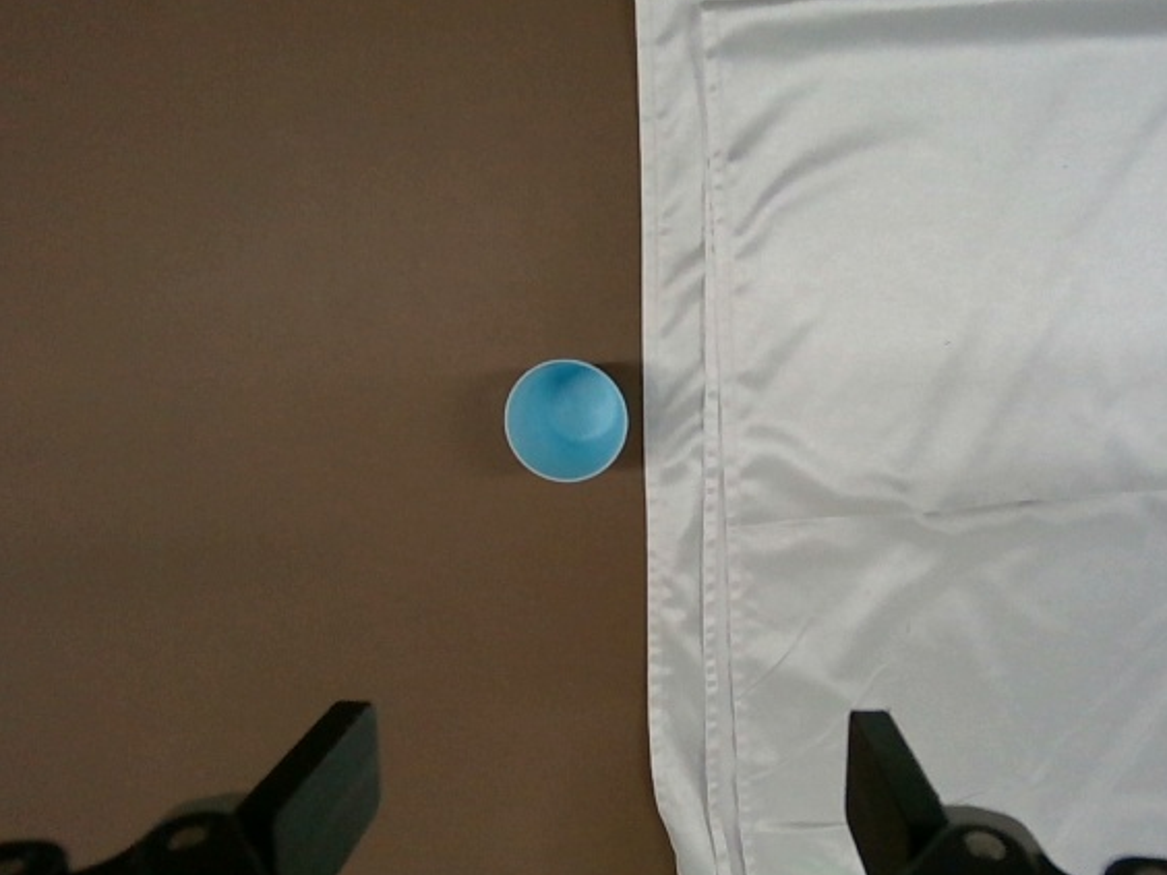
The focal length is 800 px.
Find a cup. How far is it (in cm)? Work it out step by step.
Position in the image: (567, 420)
Endpoints: (565, 360), (565, 483)
Apparent size = 483 − 360 = 123 px
Real size ≈ 8.9 cm
Depth = focal length × real size / apparent size = 800 × 8.9 / 123 = 57.9 cm
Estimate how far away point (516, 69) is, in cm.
54.3
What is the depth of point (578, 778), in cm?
62.5
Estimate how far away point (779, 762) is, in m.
0.62
